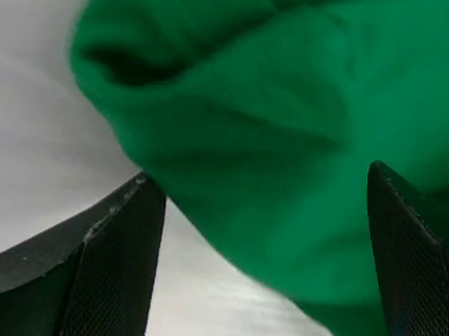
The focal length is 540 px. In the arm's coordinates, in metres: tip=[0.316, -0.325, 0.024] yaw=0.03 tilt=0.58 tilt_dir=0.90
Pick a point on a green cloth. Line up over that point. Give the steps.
Green cloth: pixel (370, 22)
Where the gripper would land: (254, 165)
Error right in the picture ≈ 0.035 m
Error up in the picture ≈ 0.037 m
Picture right, in the arm's axes = (cos(yaw), sin(yaw)) = (cos(0.03), sin(0.03)) = (1.000, 0.030)
Picture up, in the arm's axes = (-sin(yaw), cos(yaw)) = (-0.030, 1.000)
Move = error right × picture right + error up × picture up = 0.035 × (1.000, 0.030) + 0.037 × (-0.030, 1.000) = (0.034, 0.038) m
Goal = tip + move = (0.316, -0.325) + (0.034, 0.038) = (0.350, -0.287) m
Distance to move = √(0.034² + 0.038²) = 0.051 m
Lined up already (within 0.02 m)? 0.051 ≥ 0.02, so no
